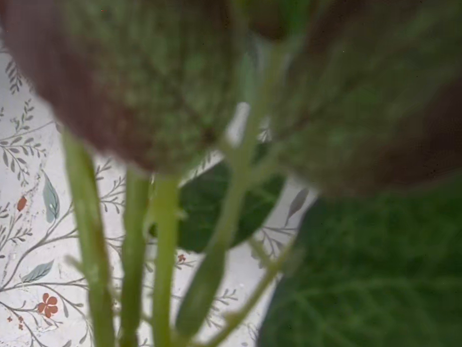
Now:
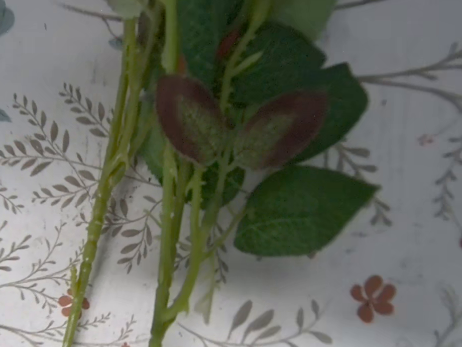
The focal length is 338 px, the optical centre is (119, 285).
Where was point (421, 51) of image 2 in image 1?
out of view
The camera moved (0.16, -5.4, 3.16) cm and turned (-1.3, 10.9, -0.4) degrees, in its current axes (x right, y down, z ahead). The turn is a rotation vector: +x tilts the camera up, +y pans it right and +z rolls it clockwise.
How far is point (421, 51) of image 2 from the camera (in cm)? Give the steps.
In image 1: out of view, so can't triangulate
Depth ≈ 12.8 cm
